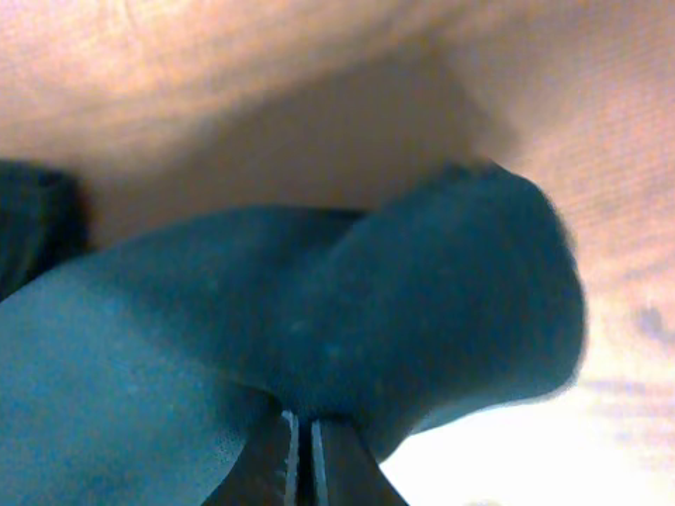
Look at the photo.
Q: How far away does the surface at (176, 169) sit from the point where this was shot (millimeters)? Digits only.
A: 316
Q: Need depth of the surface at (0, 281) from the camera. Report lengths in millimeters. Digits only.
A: 337
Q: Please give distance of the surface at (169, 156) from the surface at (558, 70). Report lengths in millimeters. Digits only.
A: 254
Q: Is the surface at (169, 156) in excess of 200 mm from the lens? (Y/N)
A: Y
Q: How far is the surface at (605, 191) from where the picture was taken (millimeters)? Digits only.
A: 275
